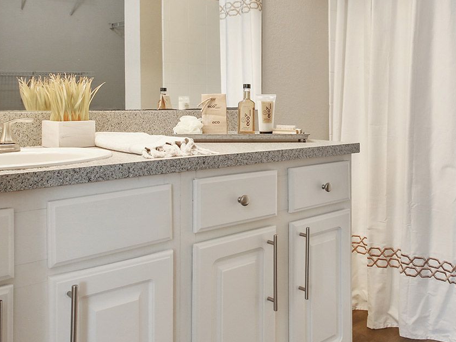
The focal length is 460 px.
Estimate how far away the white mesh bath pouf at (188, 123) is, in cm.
160.5
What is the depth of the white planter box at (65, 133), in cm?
131.2
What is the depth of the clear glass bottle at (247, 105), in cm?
177.0
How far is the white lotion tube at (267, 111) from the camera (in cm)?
175.9
